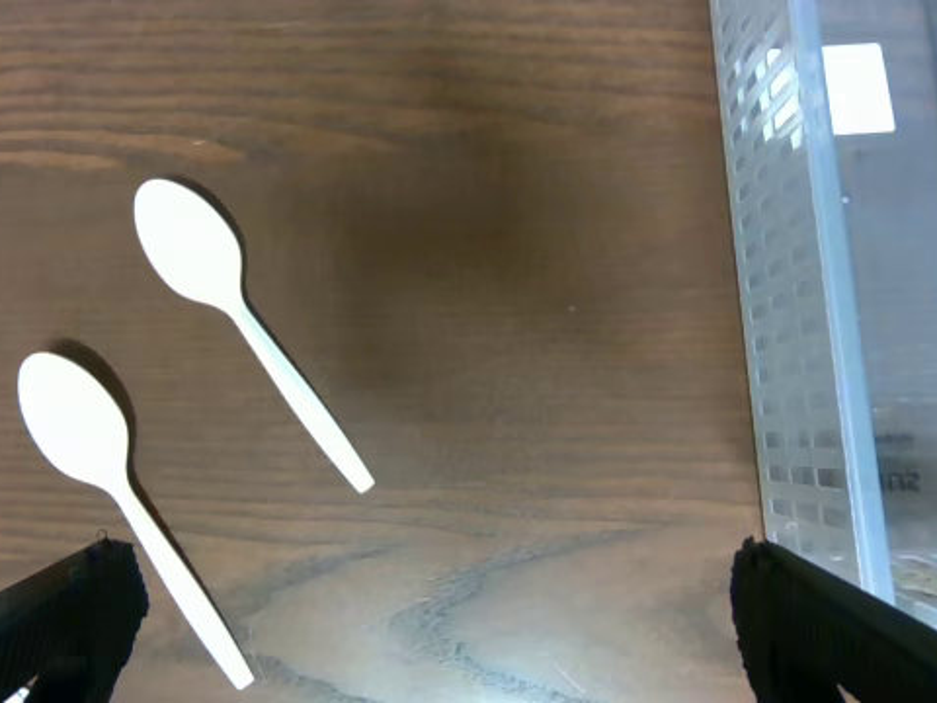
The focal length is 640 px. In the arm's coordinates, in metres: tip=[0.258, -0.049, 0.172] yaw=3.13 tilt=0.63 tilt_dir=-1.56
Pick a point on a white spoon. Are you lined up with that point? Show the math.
White spoon: pixel (186, 235)
Spot straight below the gripper: (431, 502)
Error right in the image ≈ -0.115 m
Error up in the image ≈ 0.119 m
Image right, in the arm's axes = (cos(yaw), sin(yaw)) = (cos(3.13), sin(3.13)) = (-1.000, 0.012)
Image up, in the arm's axes = (-sin(yaw), cos(yaw)) = (-0.012, -1.000)
Move = error right × image right + error up × image up = -0.115 × (-1.000, 0.012) + 0.119 × (-0.012, -1.000) = (0.114, -0.120) m
Goal = tip + move = (0.258, -0.049) + (0.114, -0.120) = (0.372, -0.169) m
Distance to move = √(0.114² + (-0.120)²) = 0.166 m
Lined up (within 0.02 m)? 0.166 ≥ 0.02, so no
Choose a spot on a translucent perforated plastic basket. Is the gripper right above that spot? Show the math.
Translucent perforated plastic basket: pixel (885, 90)
Spot straight below the gripper: (431, 502)
Error right in the image ≈ 0.212 m
Error up in the image ≈ 0.192 m
Image right, in the arm's axes = (cos(yaw), sin(yaw)) = (cos(3.13), sin(3.13)) = (-1.000, 0.012)
Image up, in the arm's axes = (-sin(yaw), cos(yaw)) = (-0.012, -1.000)
Move = error right × image right + error up × image up = 0.212 × (-1.000, 0.012) + 0.192 × (-0.012, -1.000) = (-0.214, -0.189) m
Goal = tip + move = (0.258, -0.049) + (-0.214, -0.189) = (0.044, -0.238) m
Distance to move = √((-0.214)² + (-0.189)²) = 0.286 m
Lined up (within 0.02 m)? 0.286 ≥ 0.02, so no
